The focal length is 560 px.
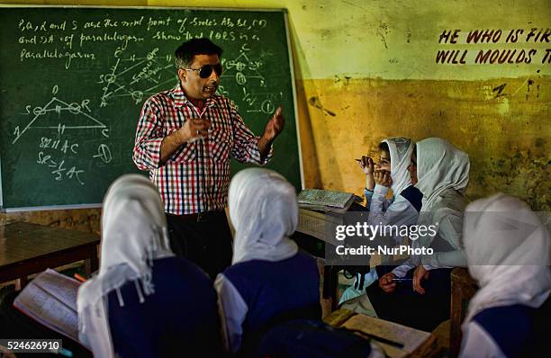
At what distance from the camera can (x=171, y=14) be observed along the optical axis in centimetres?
405

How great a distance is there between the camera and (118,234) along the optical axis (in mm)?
1615

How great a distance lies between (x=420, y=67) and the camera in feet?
14.1

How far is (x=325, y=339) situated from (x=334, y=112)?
307 cm

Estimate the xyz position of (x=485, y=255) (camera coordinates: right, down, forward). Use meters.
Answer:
(0.71, 0.26, 1.87)

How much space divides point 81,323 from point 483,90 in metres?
3.55

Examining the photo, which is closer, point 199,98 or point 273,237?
point 273,237

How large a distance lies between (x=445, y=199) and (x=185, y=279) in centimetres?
168

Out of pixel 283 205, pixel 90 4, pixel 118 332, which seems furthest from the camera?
pixel 90 4

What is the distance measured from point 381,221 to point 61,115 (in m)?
2.31

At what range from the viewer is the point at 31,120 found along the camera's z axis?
3.82 m

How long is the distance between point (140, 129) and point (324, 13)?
2.05 m

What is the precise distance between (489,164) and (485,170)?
0.18ft

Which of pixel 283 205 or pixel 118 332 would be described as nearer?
pixel 118 332

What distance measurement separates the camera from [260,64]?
418cm

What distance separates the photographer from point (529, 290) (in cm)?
169

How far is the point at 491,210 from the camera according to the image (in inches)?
74.3

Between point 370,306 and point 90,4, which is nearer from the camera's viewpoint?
point 370,306

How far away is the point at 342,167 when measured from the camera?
4.50m

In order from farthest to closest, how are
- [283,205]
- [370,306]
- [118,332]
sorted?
[370,306]
[283,205]
[118,332]

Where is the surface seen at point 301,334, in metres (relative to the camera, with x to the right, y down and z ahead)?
(0.07, 0.44, 1.58)

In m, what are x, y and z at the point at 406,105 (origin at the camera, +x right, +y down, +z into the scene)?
(1.02, -0.57, 4.34)

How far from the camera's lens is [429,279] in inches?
107
